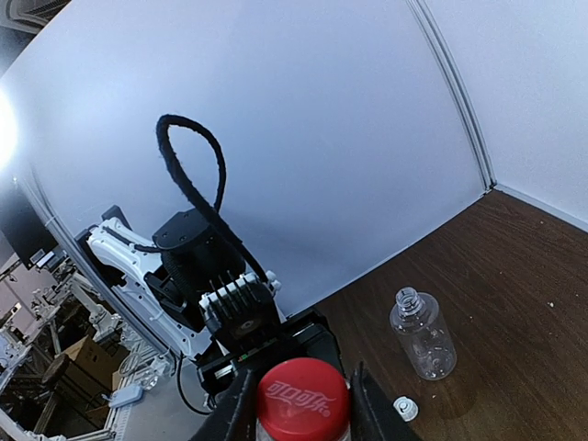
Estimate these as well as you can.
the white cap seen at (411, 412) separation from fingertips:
38.4 cm.
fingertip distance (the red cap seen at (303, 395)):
1.3 cm.
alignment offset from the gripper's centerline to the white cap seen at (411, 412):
Right: 15.7 cm / down: 31.2 cm.
